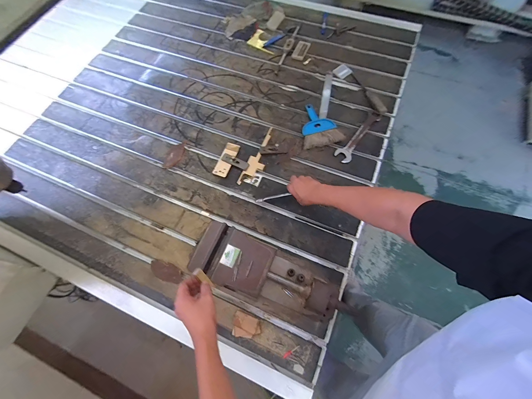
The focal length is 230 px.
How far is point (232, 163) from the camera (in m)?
0.781
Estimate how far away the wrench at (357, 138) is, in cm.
80.9
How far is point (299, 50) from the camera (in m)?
0.977
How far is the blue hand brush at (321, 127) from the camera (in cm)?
83.1
